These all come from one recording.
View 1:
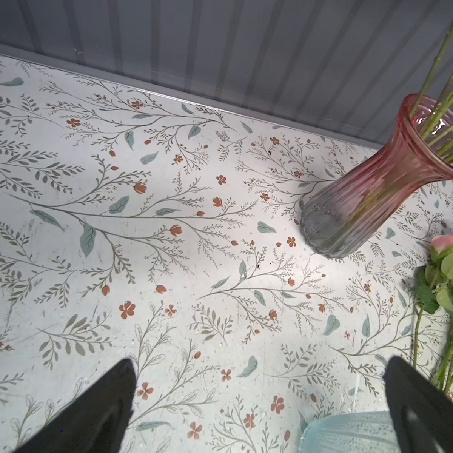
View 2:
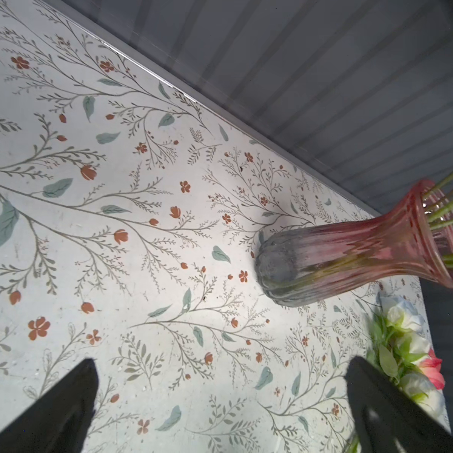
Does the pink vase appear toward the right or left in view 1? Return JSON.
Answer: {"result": "right"}
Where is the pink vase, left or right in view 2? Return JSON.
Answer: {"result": "right"}
